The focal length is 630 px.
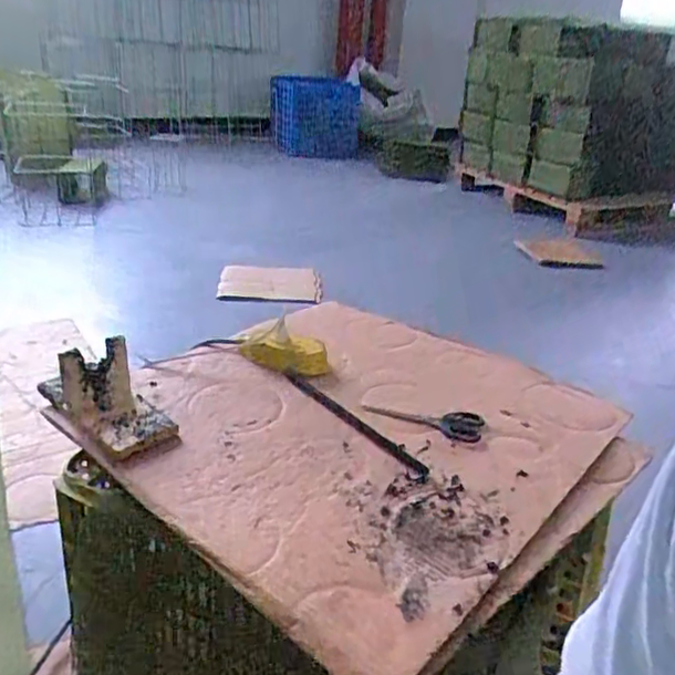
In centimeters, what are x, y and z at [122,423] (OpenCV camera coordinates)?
(-25.2, 10.1, 74.2)

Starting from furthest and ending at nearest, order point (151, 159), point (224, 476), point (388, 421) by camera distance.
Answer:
point (151, 159) → point (388, 421) → point (224, 476)

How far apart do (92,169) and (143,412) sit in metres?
1.958

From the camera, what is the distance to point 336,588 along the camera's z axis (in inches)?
22.08

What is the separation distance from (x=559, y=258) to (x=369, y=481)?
2.041 m

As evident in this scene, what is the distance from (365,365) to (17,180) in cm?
201.8

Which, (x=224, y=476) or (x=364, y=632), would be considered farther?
(x=224, y=476)

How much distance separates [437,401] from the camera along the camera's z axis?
0.853 meters

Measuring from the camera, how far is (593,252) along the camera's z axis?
2.713m

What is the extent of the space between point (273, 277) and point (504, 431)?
1396 mm

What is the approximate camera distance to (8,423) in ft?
4.129

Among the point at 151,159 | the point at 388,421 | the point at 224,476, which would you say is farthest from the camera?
the point at 151,159

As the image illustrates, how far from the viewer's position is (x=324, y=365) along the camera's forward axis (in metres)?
0.898

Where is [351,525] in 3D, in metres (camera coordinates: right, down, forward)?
(0.014, 0.187, 0.630)

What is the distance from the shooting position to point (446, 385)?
0.898 meters

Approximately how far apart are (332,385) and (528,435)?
0.869 ft

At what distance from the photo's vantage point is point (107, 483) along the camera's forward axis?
2.324ft

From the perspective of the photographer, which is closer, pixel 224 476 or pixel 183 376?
pixel 224 476

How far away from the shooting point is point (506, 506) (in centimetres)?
66.9

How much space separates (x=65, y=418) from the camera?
2.510 ft

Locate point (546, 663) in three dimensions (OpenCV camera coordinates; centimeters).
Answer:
(18.3, 28.6, 55.5)

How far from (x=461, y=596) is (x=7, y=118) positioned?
2641 mm

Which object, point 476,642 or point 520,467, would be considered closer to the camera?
point 476,642
